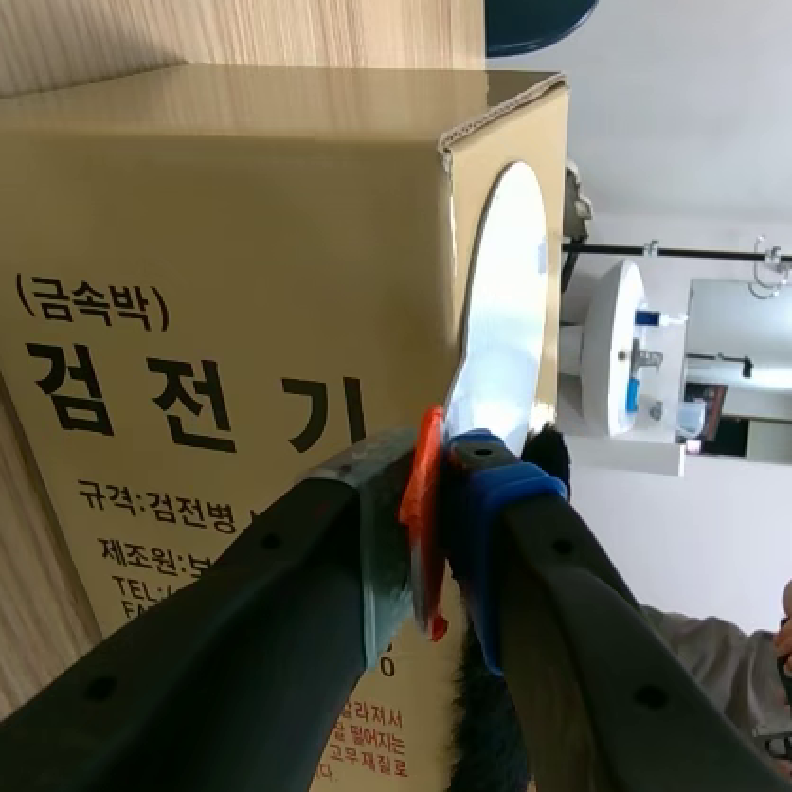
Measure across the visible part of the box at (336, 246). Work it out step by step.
Physical span ≈ 13.4 cm
Edges: (5, 378), (563, 156)
Span in pixels = √((563 - 5)² + (378 - 156)²) = 601 px
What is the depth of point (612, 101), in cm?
176.9
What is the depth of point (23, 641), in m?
0.17
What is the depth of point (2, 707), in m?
0.17
